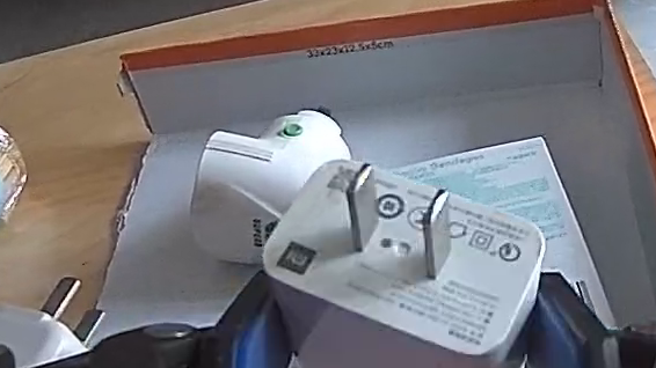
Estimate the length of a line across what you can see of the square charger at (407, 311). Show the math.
Physical size ≈ 3.8 cm
Endpoints: (262, 262), (522, 350)
Size in the image = √((522 - 262)² + (350 - 262)²) = 274 px
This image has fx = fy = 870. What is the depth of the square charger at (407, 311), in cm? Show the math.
Distance from the camera = focal length · physical size / size in the image = 870 · 3.8 / 274 = 12.1 cm
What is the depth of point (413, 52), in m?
0.385
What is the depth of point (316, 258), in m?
0.119
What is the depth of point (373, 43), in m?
0.384
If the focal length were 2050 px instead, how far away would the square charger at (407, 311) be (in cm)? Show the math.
Distance from the camera = focal length · physical size / size in the image = 2050 · 3.8 / 274 = 28.4 cm
